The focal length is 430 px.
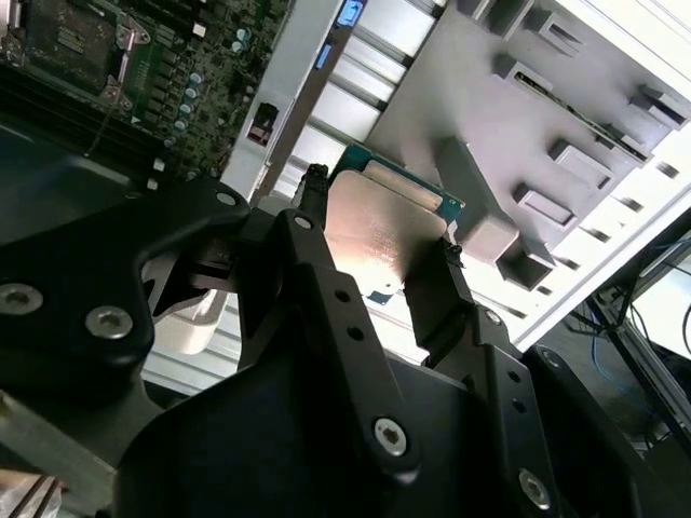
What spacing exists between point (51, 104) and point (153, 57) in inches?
3.85

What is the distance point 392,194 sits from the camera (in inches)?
5.44

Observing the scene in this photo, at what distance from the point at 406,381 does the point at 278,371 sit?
2.6 cm

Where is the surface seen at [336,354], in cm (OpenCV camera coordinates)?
(-0.1, 1.6, 7.1)

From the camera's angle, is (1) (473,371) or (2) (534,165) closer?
(1) (473,371)

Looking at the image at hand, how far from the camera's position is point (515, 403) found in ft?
0.28

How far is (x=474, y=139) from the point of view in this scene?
364 mm

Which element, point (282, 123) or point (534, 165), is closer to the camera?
point (282, 123)

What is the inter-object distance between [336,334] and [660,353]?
1941 mm

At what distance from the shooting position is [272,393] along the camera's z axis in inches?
2.70

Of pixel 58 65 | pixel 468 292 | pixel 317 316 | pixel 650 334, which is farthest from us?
pixel 650 334

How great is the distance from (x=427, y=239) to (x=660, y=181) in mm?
359

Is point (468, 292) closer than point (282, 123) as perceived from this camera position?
Yes

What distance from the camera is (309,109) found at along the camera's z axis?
34.3 centimetres

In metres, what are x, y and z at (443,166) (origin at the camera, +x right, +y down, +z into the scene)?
(0.084, -0.076, 0.360)

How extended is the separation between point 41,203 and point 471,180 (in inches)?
12.19

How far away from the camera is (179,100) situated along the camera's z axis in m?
0.34

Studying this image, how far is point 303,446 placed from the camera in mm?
63

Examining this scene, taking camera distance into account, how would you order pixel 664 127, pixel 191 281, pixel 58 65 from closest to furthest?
pixel 191 281
pixel 58 65
pixel 664 127

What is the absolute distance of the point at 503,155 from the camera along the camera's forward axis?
1.217ft

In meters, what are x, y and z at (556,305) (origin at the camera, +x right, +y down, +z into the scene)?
(0.237, 0.055, 0.474)

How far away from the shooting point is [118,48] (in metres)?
0.32

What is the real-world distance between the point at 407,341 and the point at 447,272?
1.275ft
